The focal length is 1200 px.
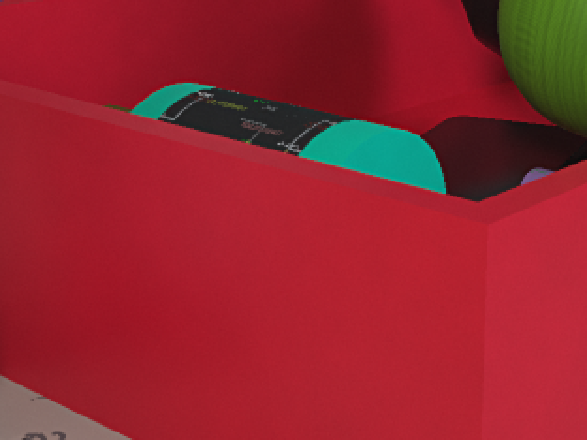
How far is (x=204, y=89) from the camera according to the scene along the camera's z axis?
370mm

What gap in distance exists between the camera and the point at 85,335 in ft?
0.96

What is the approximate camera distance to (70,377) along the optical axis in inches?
11.87

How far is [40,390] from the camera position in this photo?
12.31 inches

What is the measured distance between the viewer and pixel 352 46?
0.54 m

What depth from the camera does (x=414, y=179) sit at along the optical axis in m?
0.34

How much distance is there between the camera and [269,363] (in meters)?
0.25

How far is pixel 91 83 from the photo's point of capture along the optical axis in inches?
17.64
